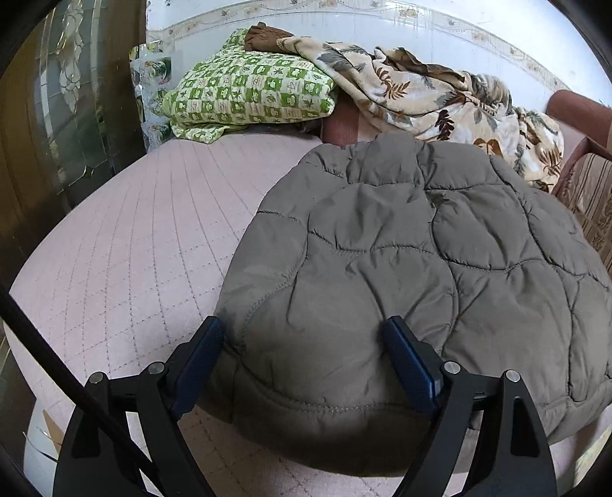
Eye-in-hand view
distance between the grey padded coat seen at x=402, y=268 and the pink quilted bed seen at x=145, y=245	283 mm
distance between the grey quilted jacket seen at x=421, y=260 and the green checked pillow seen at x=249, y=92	573 mm
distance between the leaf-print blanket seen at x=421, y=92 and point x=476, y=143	208 mm
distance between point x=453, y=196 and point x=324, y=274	133 mm
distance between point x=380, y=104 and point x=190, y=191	482 mm
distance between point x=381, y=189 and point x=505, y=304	134 mm
